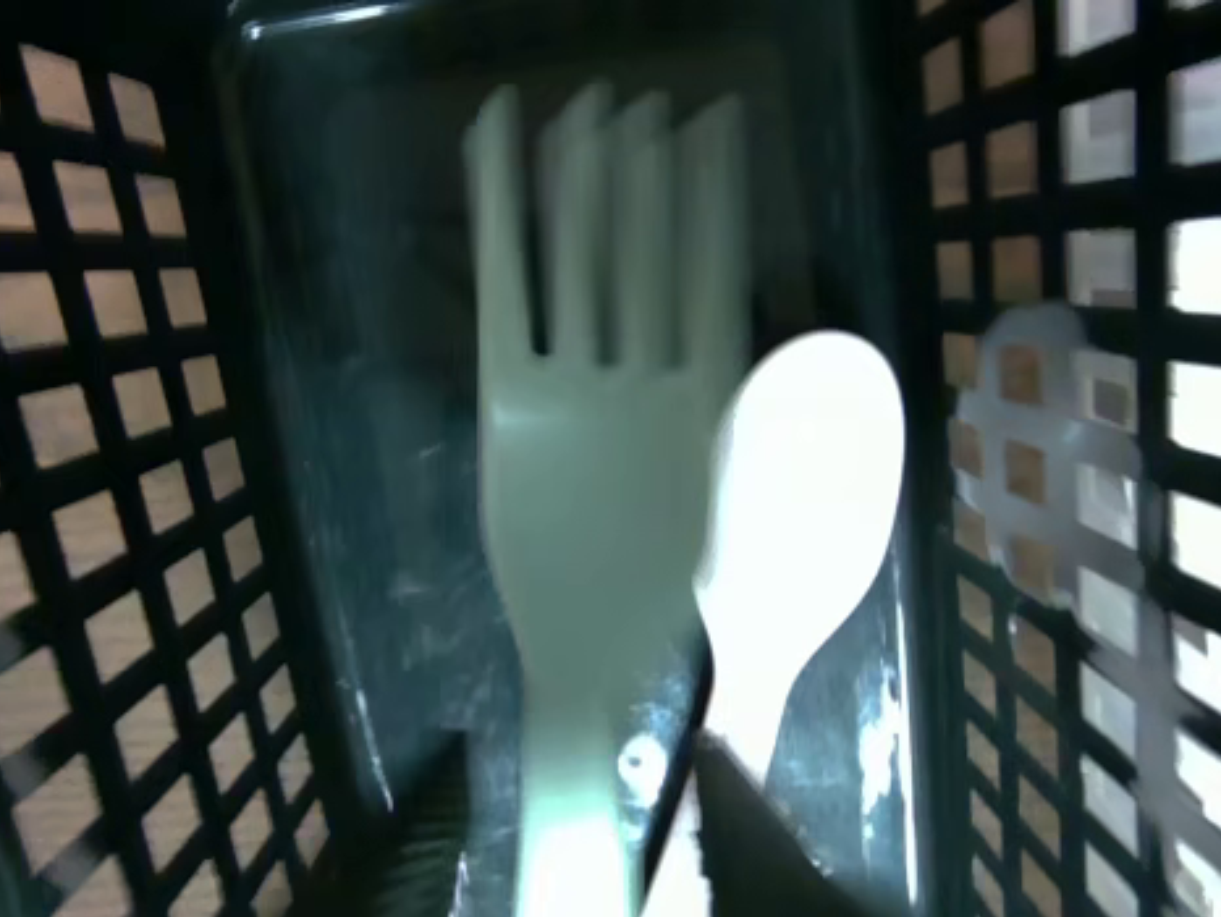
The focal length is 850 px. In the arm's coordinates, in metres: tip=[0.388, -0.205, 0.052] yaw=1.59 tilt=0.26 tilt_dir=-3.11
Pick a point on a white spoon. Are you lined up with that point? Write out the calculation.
White spoon: at (813, 420)
Spot straight below the gripper: (567, 616)
Offset right in the picture ≈ 0.036 m
Offset up in the picture ≈ 0.034 m
Picture right, in the arm's axes = (cos(yaw), sin(yaw)) = (cos(1.59), sin(1.59)) = (-0.019, 1.000)
Picture up, in the arm's axes = (-sin(yaw), cos(yaw)) = (-1.000, -0.019)
Move = offset right * picture right + offset up * picture up = 0.036 * (-0.019, 1.000) + 0.034 * (-1.000, -0.019) = (-0.035, 0.035) m
New position = tip + move = (0.388, -0.205) + (-0.035, 0.035) = (0.353, -0.170) m
Distance to move = sqrt((-0.035)^2 + 0.035^2) = 0.049 m
Lined up (within 0.02 m)? 0.049 >= 0.02, so no
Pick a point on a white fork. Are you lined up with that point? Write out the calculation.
White fork: at (598, 428)
Spot straight below the gripper: (567, 616)
Offset right in the picture ≈ 0.004 m
Offset up in the picture ≈ 0.034 m
Picture right, in the arm's axes = (cos(yaw), sin(yaw)) = (cos(1.59), sin(1.59)) = (-0.019, 1.000)
Picture up, in the arm's axes = (-sin(yaw), cos(yaw)) = (-1.000, -0.019)
Move = offset right * picture right + offset up * picture up = 0.004 * (-0.019, 1.000) + 0.034 * (-1.000, -0.019) = (-0.034, 0.003) m
New position = tip + move = (0.388, -0.205) + (-0.034, 0.003) = (0.354, -0.202) m
Distance to move = sqrt((-0.034)^2 + 0.003^2) = 0.034 m
Lined up (within 0.02 m)? 0.034 >= 0.02, so no
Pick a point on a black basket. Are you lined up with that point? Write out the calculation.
Black basket: at (3, 192)
Spot straight below the gripper: (567, 616)
Offset right in the picture ≈ -0.057 m
Offset up in the picture ≈ 0.062 m
Picture right, in the arm's axes = (cos(yaw), sin(yaw)) = (cos(1.59), sin(1.59)) = (-0.019, 1.000)
Picture up, in the arm's axes = (-sin(yaw), cos(yaw)) = (-1.000, -0.019)
Move = offset right * picture right + offset up * picture up = -0.057 * (-0.019, 1.000) + 0.062 * (-1.000, -0.019) = (-0.061, -0.058) m
New position = tip + move = (0.388, -0.205) + (-0.061, -0.058) = (0.327, -0.263) m
Distance to move = sqrt((-0.061)^2 + (-0.058)^2) = 0.084 m
Lined up (within 0.02 m)? 0.084 >= 0.02, so no
